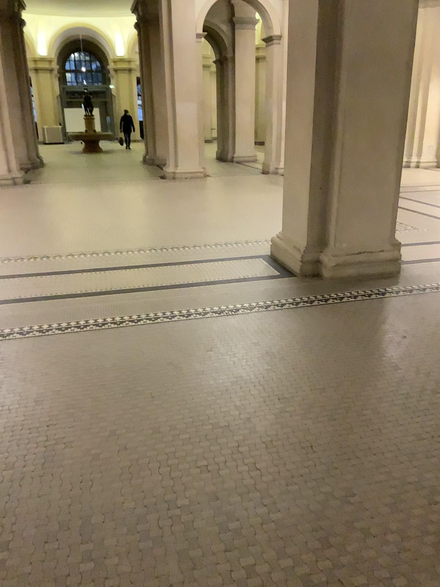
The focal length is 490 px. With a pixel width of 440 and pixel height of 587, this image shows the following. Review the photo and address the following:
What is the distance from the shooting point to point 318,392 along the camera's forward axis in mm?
2539

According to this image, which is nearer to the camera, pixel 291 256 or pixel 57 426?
pixel 57 426

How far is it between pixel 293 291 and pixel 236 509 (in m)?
2.44

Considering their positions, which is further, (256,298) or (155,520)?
(256,298)

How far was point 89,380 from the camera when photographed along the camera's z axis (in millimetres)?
2678

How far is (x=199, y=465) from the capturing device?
2014mm

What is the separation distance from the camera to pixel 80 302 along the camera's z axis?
12.5 ft

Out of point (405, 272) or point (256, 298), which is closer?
point (256, 298)

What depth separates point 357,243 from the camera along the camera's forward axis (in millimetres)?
4379

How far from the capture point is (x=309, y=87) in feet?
13.5

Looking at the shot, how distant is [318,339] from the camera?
10.3 ft

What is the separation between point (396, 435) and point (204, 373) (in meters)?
1.06

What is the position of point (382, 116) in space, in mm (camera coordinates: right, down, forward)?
(1353, -1406, 4031)

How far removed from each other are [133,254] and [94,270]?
1.69 feet

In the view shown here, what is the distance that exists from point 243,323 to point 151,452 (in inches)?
57.6

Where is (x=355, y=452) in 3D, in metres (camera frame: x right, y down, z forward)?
(0.58, 0.70, 2.08)

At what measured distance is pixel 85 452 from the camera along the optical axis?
2.10 m

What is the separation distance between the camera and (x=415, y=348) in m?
2.97

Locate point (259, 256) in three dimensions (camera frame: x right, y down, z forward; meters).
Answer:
(0.40, -0.31, 4.94)

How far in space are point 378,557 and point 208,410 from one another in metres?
1.03

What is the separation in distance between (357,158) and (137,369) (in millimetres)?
2627

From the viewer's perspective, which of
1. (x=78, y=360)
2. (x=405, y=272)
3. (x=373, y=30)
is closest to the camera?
(x=78, y=360)

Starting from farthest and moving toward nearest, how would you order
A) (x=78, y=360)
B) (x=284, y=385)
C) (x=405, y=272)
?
(x=405, y=272) > (x=78, y=360) > (x=284, y=385)
